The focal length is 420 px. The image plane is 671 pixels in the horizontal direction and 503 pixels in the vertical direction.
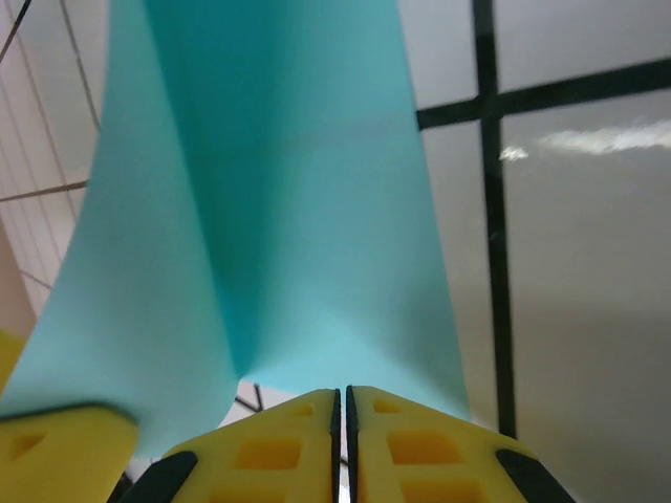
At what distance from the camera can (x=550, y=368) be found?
7.6cm

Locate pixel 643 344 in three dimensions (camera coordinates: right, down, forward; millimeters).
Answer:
(48, 14, 64)

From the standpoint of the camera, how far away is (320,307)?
0.120m

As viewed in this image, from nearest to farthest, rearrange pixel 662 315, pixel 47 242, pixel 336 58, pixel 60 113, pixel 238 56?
pixel 662 315, pixel 336 58, pixel 238 56, pixel 60 113, pixel 47 242

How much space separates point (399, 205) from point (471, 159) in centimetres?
1.9

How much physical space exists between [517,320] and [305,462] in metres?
0.046

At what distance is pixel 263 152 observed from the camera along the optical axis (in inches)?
4.62

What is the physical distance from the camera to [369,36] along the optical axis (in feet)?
0.271

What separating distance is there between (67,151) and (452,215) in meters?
0.262

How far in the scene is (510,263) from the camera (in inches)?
2.98

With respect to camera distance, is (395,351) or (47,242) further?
(47,242)

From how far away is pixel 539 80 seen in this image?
64mm

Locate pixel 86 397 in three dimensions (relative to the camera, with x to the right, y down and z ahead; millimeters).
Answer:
(-53, 30, 88)

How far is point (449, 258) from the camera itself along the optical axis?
8.4cm

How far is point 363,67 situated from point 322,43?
0.013 metres

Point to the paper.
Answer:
(294,189)

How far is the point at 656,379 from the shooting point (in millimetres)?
64

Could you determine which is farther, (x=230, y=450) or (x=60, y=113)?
(x=60, y=113)
